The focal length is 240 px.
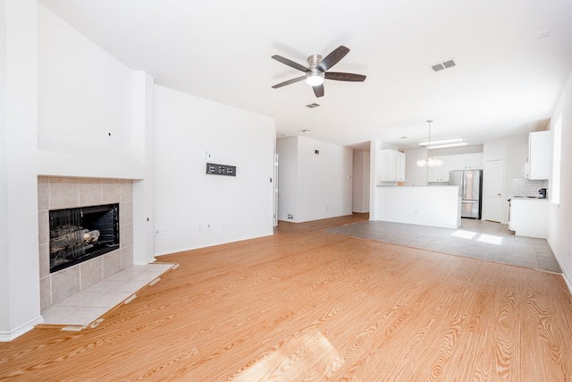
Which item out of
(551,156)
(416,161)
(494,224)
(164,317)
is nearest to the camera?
(164,317)

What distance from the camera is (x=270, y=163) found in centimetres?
530

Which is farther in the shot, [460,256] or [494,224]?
[494,224]

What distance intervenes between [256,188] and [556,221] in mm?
5168

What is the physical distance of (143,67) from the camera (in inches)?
122

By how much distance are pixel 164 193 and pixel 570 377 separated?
14.2 ft

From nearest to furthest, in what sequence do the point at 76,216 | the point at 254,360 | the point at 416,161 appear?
the point at 254,360
the point at 76,216
the point at 416,161

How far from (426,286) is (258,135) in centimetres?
391

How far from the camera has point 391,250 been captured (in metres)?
4.09

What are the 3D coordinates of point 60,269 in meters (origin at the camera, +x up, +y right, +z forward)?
(-0.72, -2.08, 2.20)

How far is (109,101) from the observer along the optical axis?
2832 millimetres

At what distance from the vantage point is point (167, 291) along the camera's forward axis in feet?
8.09

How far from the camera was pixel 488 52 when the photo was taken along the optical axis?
8.61ft

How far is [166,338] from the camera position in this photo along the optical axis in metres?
1.71

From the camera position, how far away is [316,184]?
7684 mm

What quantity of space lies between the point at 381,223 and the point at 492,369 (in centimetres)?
590

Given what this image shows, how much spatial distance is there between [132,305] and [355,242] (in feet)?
12.0

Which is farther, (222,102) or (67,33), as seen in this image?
(222,102)

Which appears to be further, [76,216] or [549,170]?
[549,170]

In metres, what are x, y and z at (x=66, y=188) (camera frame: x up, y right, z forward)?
(0.03, -2.11, 2.29)

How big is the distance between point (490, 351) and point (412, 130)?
224 inches

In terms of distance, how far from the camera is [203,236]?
13.7 feet

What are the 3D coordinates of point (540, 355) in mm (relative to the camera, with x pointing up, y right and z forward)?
(-1058, 1637, 1537)
